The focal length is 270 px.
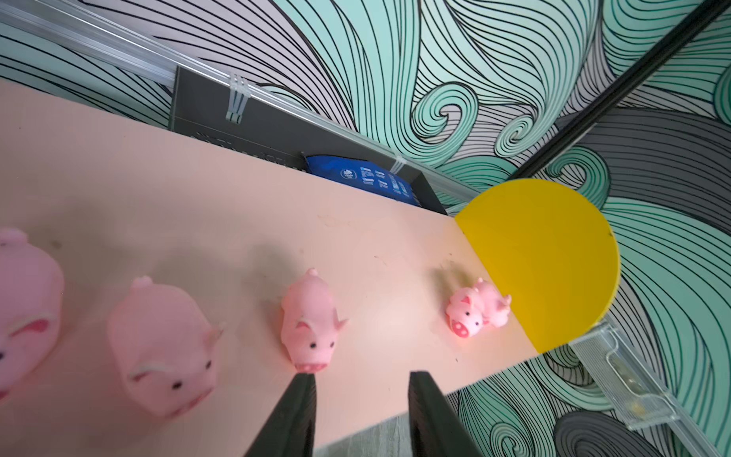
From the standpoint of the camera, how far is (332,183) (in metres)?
0.272

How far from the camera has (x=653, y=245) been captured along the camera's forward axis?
1.654 ft

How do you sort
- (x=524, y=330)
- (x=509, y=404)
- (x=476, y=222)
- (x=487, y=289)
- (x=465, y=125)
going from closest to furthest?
(x=487, y=289), (x=524, y=330), (x=476, y=222), (x=465, y=125), (x=509, y=404)

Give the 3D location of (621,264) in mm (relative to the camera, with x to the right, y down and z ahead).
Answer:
(507, 68, 531)

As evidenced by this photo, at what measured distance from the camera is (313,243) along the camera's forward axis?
206 millimetres

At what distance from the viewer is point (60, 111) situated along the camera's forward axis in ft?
0.498

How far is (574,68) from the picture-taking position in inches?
19.55

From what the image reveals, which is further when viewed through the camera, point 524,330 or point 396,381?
point 524,330

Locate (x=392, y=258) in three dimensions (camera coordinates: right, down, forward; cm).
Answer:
(2.6, 2.7, 25.5)

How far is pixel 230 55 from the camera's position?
0.318m

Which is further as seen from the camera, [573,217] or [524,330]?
[524,330]

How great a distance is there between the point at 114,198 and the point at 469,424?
2.901 feet

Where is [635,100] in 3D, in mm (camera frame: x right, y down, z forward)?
(545, -243, 549)

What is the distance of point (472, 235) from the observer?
15.28 inches

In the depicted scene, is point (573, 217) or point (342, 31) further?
point (342, 31)

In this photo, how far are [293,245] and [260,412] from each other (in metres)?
0.099

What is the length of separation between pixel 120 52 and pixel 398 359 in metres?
0.383

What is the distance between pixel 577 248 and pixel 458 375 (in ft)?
0.649

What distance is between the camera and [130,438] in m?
0.093

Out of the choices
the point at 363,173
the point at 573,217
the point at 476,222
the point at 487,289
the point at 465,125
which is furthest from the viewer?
the point at 465,125

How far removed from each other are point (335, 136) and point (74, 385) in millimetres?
359

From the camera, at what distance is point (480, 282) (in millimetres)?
283

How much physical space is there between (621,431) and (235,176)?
30.60 inches
